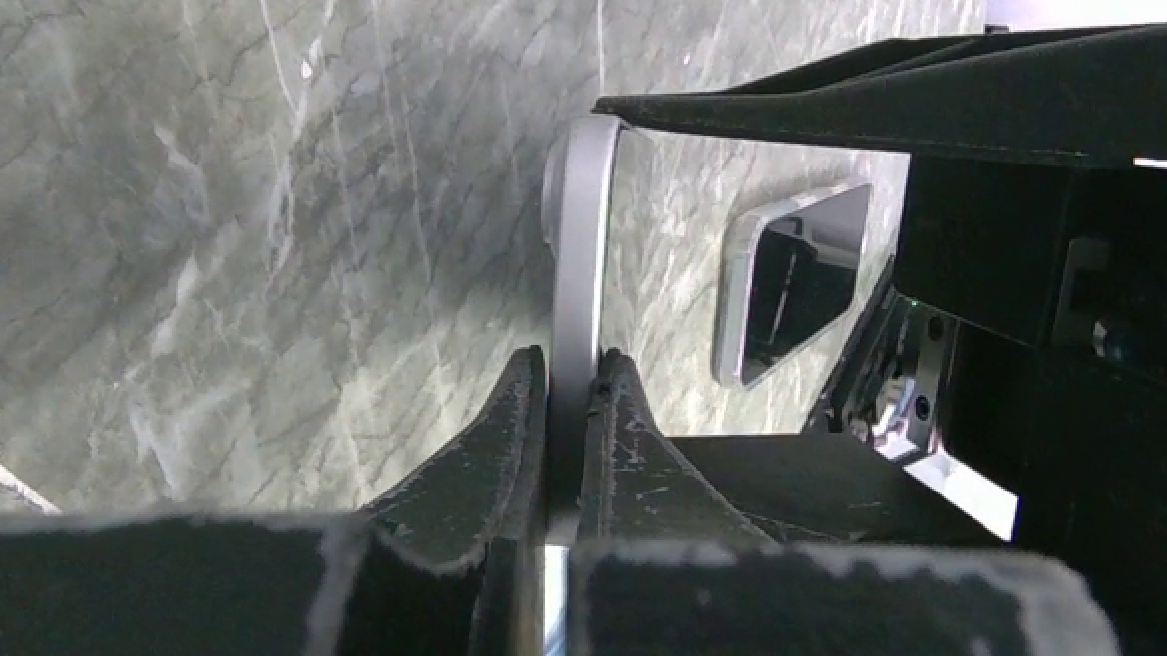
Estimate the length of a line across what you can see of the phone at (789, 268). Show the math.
Physical size ≈ 7.8 cm
Edge pixels: (773, 368), (802, 193)
Apparent size = √((802 - 773)² + (368 - 193)²) = 177 px
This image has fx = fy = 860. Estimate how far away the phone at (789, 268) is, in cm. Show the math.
Distance = focal length × physical size / apparent size = 860 × 7.8 / 177 = 37.9 cm
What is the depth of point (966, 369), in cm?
19.9
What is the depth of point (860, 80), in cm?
15.1
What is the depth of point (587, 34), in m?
0.24
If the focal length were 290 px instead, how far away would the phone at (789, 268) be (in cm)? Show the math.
Distance = focal length × physical size / apparent size = 290 × 7.8 / 177 = 12.8 cm
